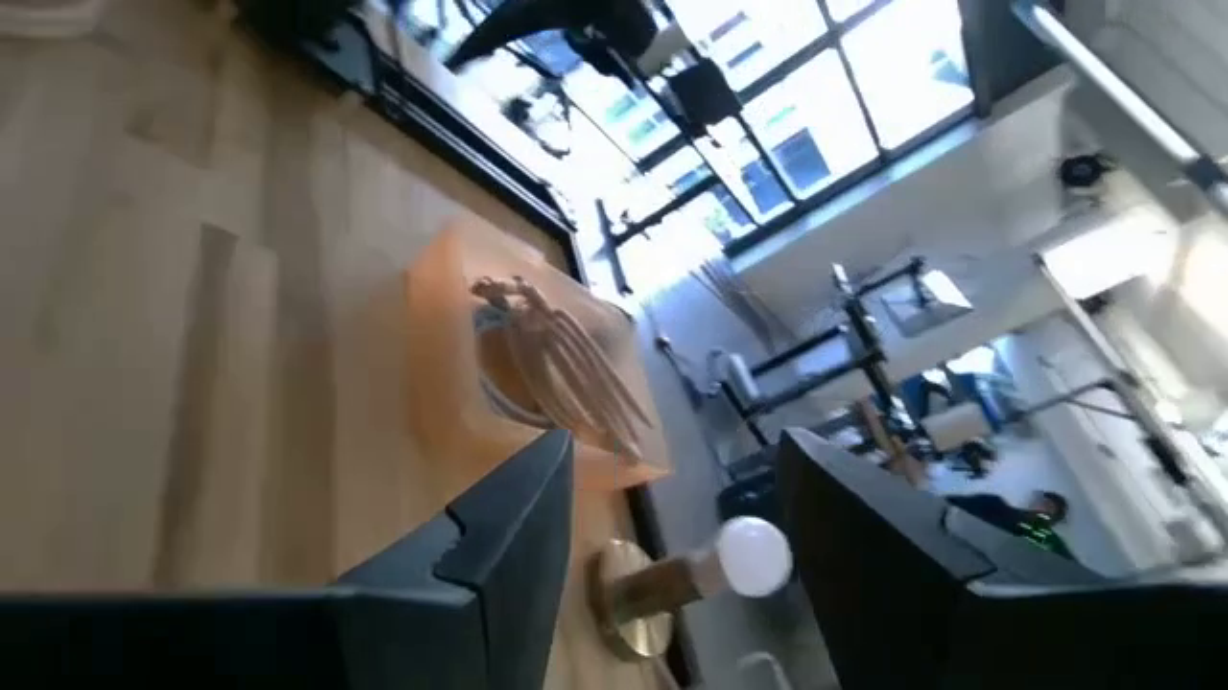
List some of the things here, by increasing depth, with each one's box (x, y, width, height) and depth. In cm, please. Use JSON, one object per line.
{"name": "orange plastic bin", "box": [407, 218, 263, 271], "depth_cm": 42.8}
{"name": "coiled beige cable", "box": [470, 278, 182, 182], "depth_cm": 50.0}

